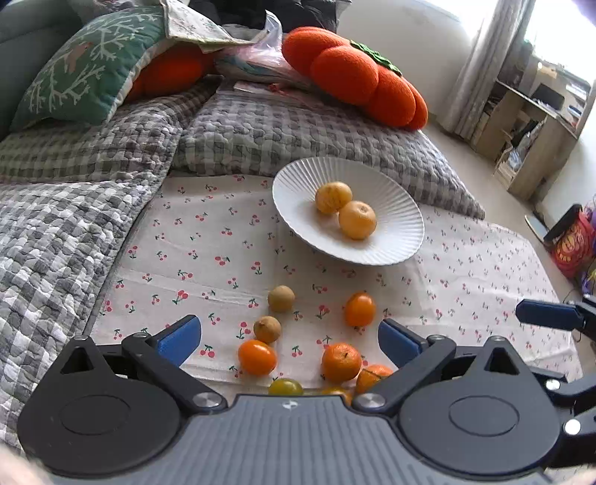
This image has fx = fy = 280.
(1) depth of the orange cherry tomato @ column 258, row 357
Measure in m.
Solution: 0.227
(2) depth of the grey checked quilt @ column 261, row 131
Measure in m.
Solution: 0.403
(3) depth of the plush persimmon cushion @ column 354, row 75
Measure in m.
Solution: 0.414
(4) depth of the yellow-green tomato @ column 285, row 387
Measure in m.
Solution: 0.213
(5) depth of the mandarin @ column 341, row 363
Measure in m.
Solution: 0.229
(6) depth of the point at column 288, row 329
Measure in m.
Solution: 0.274
